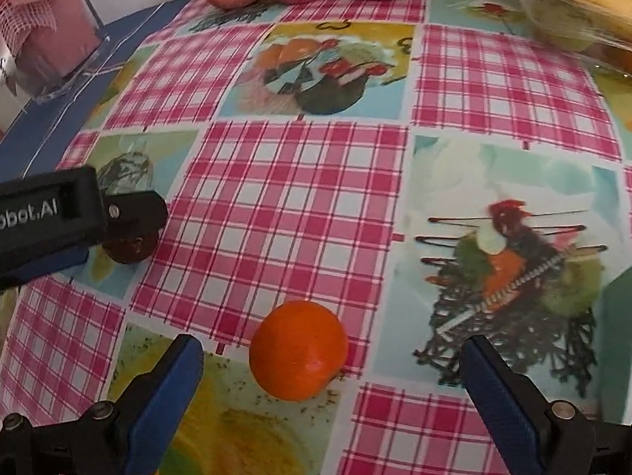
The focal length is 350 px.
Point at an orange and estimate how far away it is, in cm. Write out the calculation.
Location: (298, 350)
Edges: (265, 318), (330, 383)
Span in pixels = sqrt((330 - 265)**2 + (383 - 318)**2) = 92 px
Real span ~ 3.0 cm
Depth = focal length * real span / span in pixels = 350 * 3.0 / 92 = 11.4 cm
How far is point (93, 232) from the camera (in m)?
0.09
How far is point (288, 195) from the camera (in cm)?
16.7
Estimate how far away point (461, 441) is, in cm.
10.7
